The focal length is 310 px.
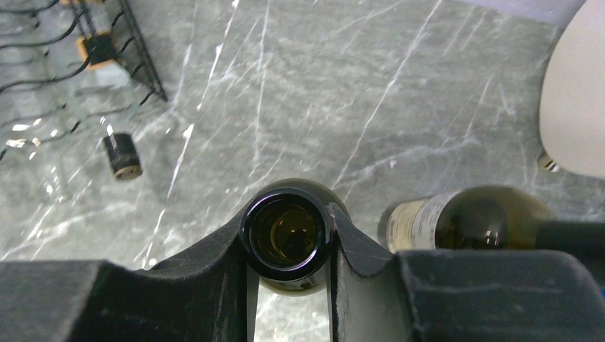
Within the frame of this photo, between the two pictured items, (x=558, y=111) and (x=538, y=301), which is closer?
(x=538, y=301)

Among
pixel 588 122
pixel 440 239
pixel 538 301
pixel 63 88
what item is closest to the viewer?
pixel 538 301

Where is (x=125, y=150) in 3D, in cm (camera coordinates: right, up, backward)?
(-19.4, 2.0, -32.8)

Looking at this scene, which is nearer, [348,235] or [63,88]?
[348,235]

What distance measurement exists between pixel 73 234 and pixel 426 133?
18.00 inches

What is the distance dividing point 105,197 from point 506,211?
0.42 meters

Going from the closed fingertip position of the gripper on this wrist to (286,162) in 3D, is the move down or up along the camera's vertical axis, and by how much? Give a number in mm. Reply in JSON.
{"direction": "up", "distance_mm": 27}

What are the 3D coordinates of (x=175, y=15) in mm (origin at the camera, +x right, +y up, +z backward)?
(-183, 214, -424)

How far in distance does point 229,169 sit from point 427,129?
0.849 feet

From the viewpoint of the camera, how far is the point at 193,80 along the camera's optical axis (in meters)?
0.41

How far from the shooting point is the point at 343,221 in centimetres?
10.9

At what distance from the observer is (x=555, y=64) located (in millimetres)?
378

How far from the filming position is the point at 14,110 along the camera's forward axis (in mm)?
399

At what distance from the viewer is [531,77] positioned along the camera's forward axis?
41.2cm

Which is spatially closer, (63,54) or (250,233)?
(250,233)

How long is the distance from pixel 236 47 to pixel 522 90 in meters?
0.39

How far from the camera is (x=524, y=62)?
415 mm

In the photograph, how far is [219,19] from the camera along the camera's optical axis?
424mm

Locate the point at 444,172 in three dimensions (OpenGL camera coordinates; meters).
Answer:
(0.172, -0.003, -0.389)

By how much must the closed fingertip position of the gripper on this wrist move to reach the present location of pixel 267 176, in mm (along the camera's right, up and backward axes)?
(-45, 10, -238)

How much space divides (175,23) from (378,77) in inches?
11.33

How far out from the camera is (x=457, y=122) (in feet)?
1.31

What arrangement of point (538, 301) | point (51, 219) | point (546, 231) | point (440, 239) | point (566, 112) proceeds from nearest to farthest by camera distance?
1. point (538, 301)
2. point (546, 231)
3. point (440, 239)
4. point (566, 112)
5. point (51, 219)

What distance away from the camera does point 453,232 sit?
191 millimetres

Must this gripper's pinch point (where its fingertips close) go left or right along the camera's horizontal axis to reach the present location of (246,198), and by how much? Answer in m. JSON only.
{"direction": "left", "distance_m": 0.070}

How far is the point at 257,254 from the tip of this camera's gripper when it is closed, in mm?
47

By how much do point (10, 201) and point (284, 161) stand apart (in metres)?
0.34
